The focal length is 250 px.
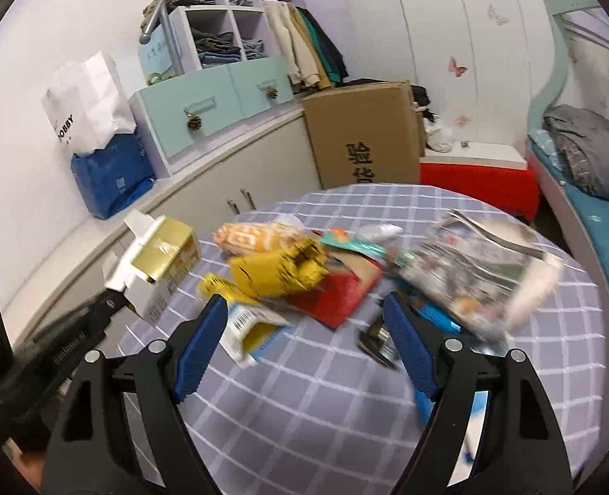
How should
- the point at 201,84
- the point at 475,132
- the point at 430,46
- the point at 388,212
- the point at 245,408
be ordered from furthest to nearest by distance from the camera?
1. the point at 475,132
2. the point at 430,46
3. the point at 201,84
4. the point at 388,212
5. the point at 245,408

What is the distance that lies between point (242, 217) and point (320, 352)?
31.1 centimetres

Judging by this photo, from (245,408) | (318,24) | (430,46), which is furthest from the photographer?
(318,24)

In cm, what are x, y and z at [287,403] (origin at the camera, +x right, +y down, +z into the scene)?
(-1.4, 13.1, 17.6)

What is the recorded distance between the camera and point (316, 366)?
0.653 ft

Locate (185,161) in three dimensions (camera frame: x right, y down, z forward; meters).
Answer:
(-0.379, -0.267, 0.684)

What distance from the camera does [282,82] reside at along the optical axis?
957 mm

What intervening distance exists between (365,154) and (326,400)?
3.226 ft

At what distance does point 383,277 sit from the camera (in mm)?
257

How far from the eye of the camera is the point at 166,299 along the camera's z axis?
0.508 ft

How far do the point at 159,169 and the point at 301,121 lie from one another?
65.0 centimetres

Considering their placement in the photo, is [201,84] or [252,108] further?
[252,108]

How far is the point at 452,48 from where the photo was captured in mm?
896

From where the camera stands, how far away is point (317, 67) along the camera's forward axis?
0.98 m

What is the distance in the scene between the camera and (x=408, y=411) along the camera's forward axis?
14.5cm

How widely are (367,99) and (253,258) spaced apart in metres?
0.87

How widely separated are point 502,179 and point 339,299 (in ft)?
4.50

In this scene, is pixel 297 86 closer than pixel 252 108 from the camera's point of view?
No

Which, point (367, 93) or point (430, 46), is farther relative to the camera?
point (430, 46)

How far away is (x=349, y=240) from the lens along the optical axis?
25.5cm

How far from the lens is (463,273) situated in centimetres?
17.9

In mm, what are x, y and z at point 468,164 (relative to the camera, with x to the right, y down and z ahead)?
(921, -450, 1102)

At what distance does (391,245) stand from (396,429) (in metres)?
0.21
